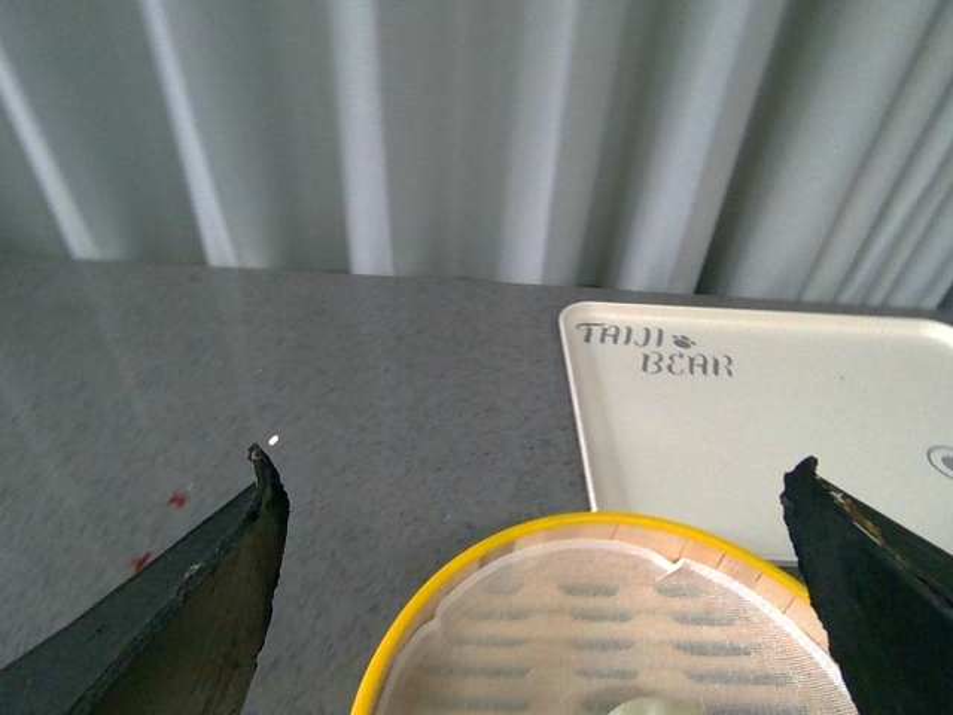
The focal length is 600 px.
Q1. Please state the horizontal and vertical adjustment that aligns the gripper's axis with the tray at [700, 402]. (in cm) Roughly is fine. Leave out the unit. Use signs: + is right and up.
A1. 18, -20

